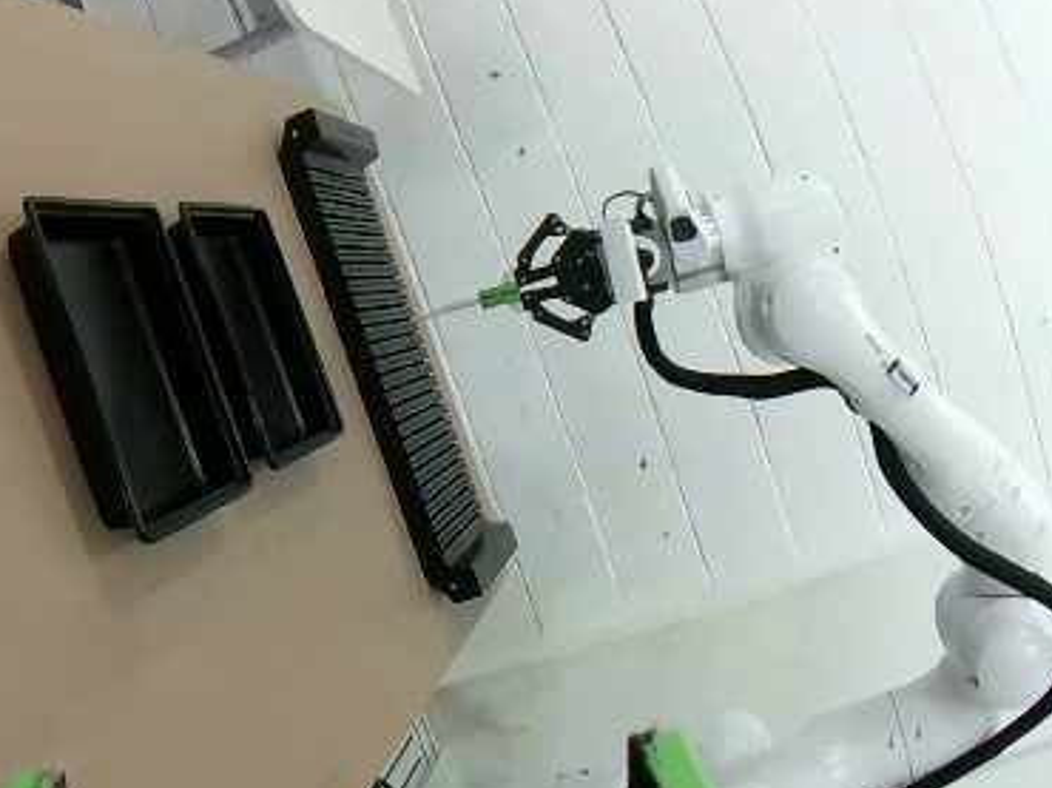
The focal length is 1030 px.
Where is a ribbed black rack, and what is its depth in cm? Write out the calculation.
Pixel: (462, 547)
Endpoints: (312, 111), (482, 592)
Size in pixels = √((482 - 312)² + (592 - 111)²) = 510 px
Actual size ≈ 47.1 cm
Depth = focal length · actual size / size in pixels = 1030 · 47.1 / 510 = 95.1 cm
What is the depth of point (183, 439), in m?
0.619
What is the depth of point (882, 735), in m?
0.876
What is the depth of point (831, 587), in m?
1.958
